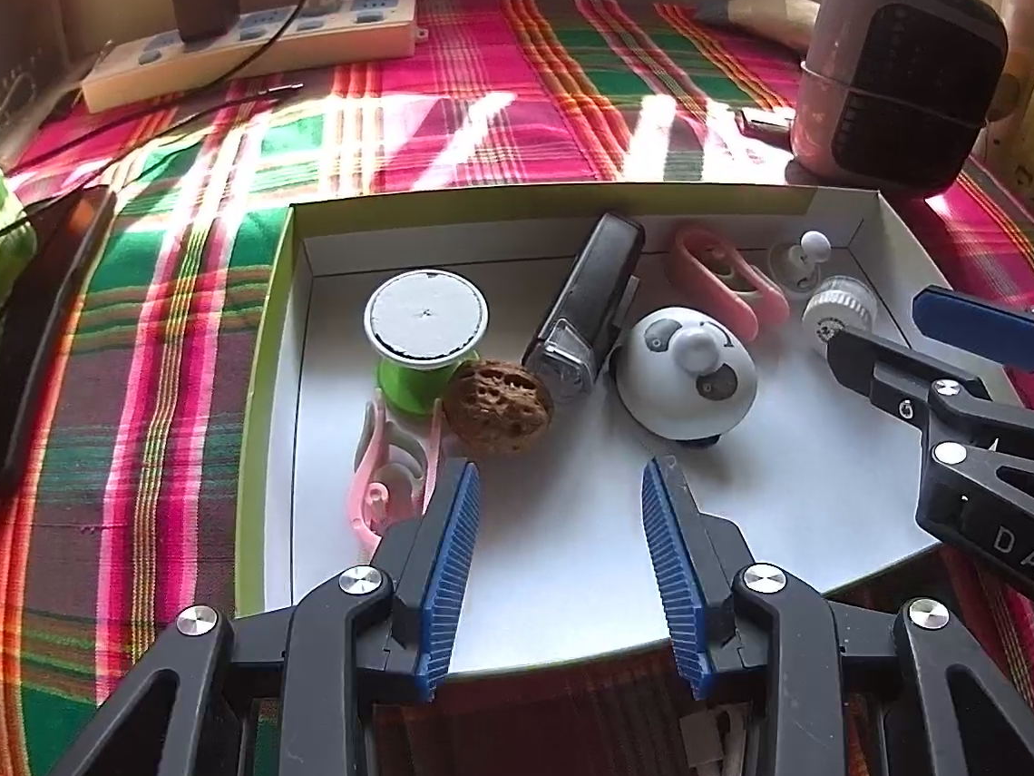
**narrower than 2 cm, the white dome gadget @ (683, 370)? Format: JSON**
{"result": false}

